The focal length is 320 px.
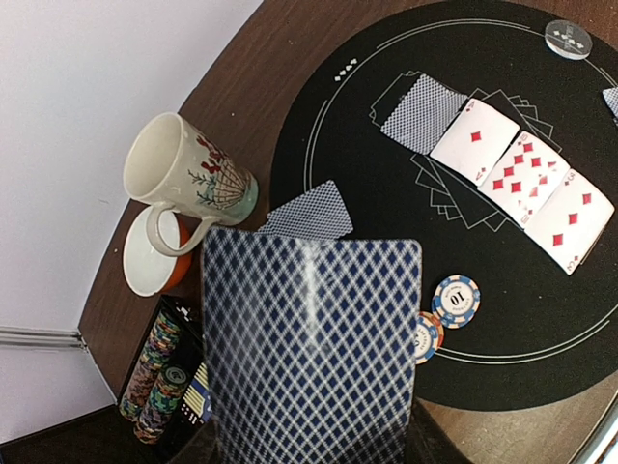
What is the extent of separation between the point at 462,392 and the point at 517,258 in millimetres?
129

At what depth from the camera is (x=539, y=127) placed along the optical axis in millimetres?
263

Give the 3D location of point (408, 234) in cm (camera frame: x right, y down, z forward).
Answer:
(8.6, -0.7, 29.9)

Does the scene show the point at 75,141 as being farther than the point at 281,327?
Yes

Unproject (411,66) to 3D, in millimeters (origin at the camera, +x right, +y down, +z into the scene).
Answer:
(110, -206, 335)

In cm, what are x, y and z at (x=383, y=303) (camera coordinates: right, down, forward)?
(1.5, 1.4, 7.1)

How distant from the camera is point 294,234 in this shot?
0.34m

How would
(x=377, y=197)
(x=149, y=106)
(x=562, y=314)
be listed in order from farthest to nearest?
(x=149, y=106)
(x=377, y=197)
(x=562, y=314)

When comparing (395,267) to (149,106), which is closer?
(395,267)

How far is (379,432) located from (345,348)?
24 mm

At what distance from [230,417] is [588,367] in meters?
0.30

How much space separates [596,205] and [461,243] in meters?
0.14

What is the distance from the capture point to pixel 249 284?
2.72 inches

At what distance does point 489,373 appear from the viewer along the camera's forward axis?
0.795ft

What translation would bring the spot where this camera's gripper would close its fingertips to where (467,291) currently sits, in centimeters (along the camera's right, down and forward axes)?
(12.6, -1.0, 16.1)

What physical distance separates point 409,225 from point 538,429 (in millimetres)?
232

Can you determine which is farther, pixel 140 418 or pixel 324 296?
pixel 140 418

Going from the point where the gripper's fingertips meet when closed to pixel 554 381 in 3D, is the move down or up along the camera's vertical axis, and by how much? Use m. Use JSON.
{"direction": "down", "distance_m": 0.071}

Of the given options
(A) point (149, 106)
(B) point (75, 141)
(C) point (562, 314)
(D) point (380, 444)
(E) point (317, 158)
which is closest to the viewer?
(D) point (380, 444)

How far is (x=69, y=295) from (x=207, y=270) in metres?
0.63

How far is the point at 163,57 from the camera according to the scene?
43.2cm

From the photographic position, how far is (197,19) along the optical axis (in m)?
0.43

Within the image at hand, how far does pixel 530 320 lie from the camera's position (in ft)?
0.78

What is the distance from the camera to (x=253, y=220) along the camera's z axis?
1.244ft

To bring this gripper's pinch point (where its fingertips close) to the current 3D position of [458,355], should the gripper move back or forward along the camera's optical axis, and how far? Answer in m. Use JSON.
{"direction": "forward", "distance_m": 0.165}

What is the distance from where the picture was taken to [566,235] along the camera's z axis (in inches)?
9.22

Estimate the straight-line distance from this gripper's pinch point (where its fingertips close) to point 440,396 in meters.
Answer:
0.21
